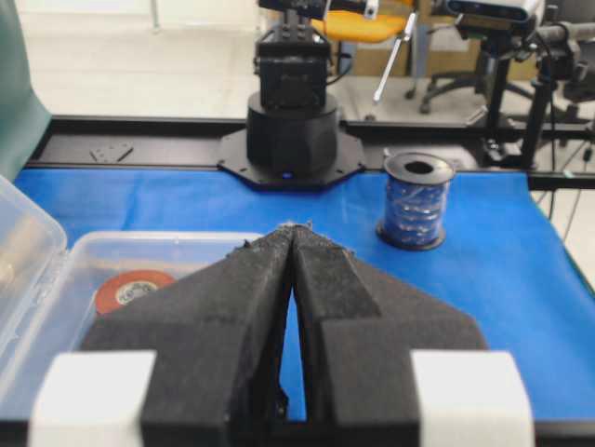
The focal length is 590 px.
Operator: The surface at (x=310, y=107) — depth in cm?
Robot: 73
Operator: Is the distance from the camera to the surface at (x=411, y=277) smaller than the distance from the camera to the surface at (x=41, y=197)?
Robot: Yes.
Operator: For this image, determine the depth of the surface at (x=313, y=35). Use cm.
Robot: 69
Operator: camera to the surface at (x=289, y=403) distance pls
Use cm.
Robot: 44
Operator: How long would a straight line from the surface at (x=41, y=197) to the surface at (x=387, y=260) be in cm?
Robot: 42
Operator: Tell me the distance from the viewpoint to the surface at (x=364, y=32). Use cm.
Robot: 258
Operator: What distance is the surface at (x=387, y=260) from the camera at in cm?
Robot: 61
